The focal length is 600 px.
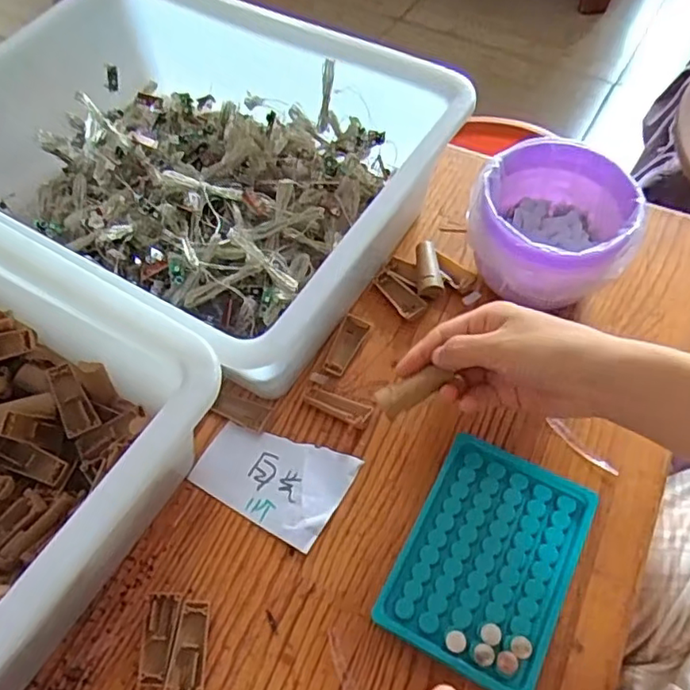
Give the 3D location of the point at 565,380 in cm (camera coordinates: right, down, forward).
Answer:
(12.2, 2.0, 33.3)

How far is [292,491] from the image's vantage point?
40.4cm

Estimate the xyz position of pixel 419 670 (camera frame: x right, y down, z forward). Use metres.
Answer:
(0.043, 0.190, 0.352)

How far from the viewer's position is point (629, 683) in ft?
1.260

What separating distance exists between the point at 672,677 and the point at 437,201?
39.3 cm

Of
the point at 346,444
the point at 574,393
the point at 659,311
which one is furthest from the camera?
the point at 659,311

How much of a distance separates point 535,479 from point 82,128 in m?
0.451

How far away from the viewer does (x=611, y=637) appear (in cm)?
35.6

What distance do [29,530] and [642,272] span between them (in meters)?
0.472

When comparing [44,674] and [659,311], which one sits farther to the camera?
[659,311]

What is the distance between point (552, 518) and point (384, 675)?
0.454 ft

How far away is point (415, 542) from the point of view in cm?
37.4

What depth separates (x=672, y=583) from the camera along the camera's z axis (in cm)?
38.7

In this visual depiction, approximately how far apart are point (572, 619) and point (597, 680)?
0.033 meters

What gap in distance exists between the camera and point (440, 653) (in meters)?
0.340

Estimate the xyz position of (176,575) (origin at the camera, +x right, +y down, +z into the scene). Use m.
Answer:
(-0.106, 0.145, 0.380)

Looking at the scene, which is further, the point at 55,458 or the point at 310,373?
the point at 310,373

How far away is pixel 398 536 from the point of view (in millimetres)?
390

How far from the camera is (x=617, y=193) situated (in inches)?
16.94

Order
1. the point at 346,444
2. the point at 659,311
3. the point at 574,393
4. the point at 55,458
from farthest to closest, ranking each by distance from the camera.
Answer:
the point at 659,311
the point at 346,444
the point at 55,458
the point at 574,393

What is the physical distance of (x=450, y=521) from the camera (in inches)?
14.93

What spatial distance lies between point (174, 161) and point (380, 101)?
0.171m
